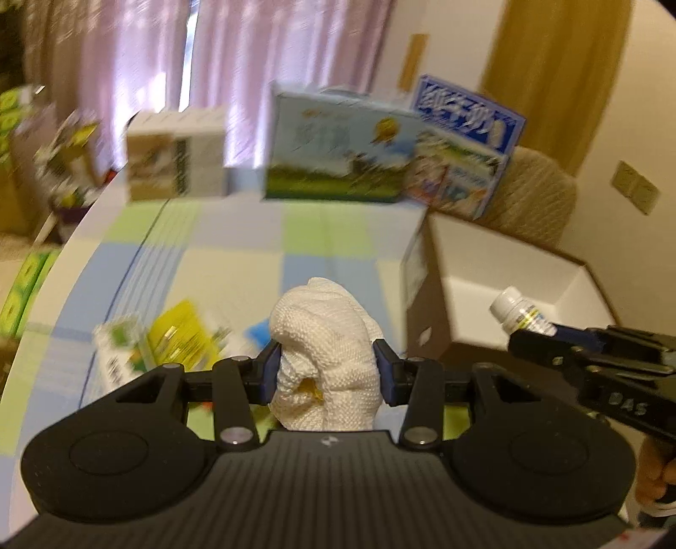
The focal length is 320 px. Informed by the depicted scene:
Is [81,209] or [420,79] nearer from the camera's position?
[420,79]

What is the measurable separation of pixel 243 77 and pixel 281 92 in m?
1.006

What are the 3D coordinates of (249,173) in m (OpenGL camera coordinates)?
(-0.169, 0.203, -0.632)

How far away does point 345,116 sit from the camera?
0.491 meters

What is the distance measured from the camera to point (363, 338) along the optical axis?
0.135 metres

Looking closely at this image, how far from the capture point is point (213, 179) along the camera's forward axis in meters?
0.512

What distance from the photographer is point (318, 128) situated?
495 millimetres

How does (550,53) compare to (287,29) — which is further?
(287,29)

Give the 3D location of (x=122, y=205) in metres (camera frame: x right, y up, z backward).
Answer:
(-0.370, 0.116, -0.469)

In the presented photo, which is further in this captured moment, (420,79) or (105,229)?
(420,79)

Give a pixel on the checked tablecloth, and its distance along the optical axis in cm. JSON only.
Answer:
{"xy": [236, 254], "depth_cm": 44.9}

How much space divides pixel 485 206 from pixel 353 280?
1.251 ft

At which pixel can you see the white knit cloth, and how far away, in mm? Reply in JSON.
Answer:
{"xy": [328, 350], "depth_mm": 125}

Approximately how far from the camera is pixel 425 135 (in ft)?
1.950

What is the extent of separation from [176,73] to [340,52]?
0.736 meters

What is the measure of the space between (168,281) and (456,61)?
844 millimetres

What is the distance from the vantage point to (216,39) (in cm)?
104.0

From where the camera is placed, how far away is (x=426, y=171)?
63.8 cm

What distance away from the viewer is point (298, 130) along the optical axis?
0.488 m
